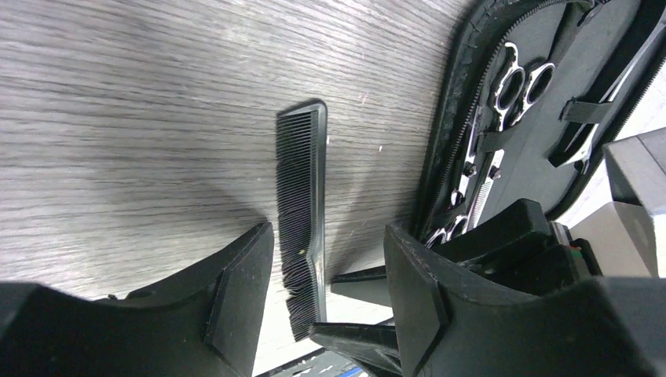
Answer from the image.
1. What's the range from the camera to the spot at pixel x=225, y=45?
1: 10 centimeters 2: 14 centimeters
1
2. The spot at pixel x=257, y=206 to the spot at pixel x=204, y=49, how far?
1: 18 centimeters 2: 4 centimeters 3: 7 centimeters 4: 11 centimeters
3
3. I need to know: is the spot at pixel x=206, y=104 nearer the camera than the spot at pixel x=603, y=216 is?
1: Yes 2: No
1
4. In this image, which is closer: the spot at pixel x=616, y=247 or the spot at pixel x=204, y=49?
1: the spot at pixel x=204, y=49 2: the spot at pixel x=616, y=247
1
